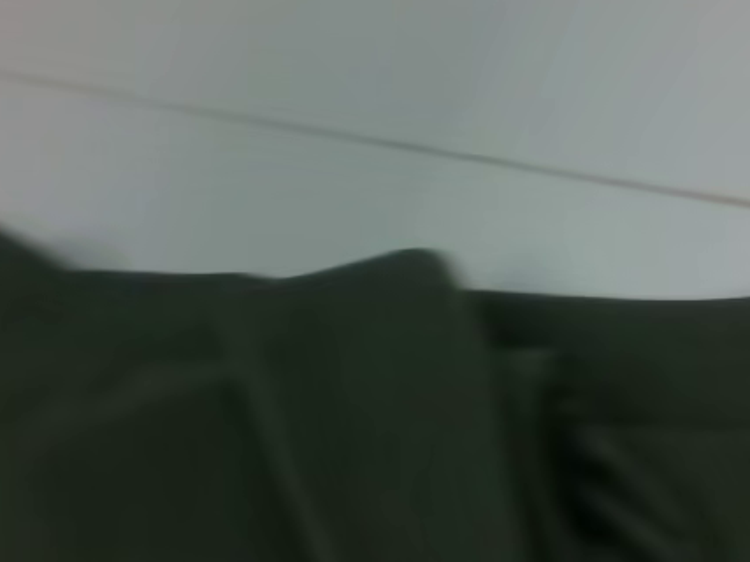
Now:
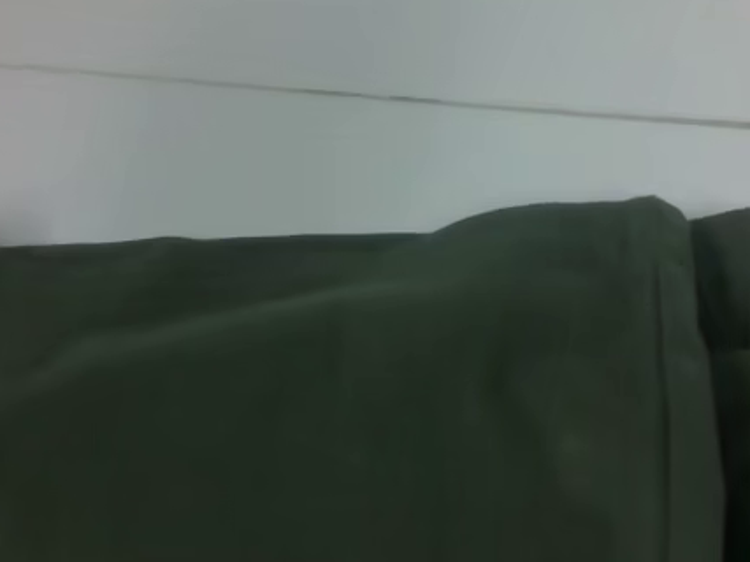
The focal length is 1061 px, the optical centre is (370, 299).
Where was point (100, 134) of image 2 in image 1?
[204, 166]
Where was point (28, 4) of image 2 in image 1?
[143, 35]
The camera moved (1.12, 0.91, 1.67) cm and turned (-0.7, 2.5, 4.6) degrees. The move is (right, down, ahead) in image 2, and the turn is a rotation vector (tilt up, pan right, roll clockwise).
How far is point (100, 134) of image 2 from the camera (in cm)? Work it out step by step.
In image 1: (204, 166)
Lens distortion: small
Corrected for the turn = (204, 166) rotated by (0.7, -2.5, -4.6) degrees = (145, 167)
Parallax in x = 145 - 100 = 45 px
Pixels from centre = 145 - 370 = -225 px
Depth = (focal length * move right - pixels from centre * move ahead) / parallax = (1061 * 1.12 - (-225) * 1.67) / 45 = (1188.32 - (-375.75)) / 45 = 1564.07 / 45 = 34.8 cm
